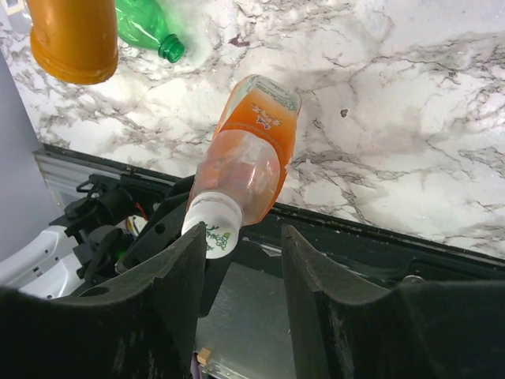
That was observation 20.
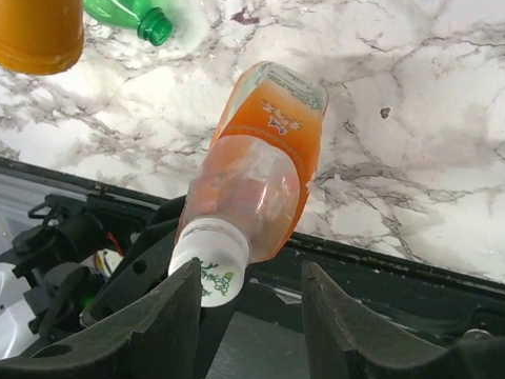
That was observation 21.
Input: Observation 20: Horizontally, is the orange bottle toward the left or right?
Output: left
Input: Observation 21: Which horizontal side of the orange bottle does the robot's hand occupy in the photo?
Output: right
